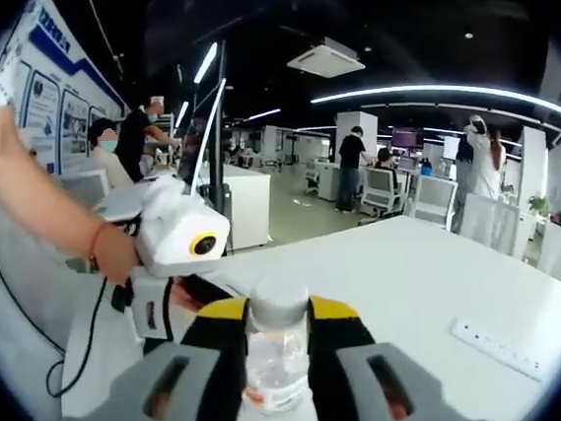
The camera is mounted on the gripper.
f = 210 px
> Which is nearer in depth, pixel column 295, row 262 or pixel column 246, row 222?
Going with pixel column 295, row 262.
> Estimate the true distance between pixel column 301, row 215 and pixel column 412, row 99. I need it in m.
Around 4.11 m.
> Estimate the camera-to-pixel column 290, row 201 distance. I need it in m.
3.89 m or so.
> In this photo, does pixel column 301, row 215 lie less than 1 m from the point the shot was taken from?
No.
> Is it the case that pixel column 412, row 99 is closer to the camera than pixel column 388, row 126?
Yes.
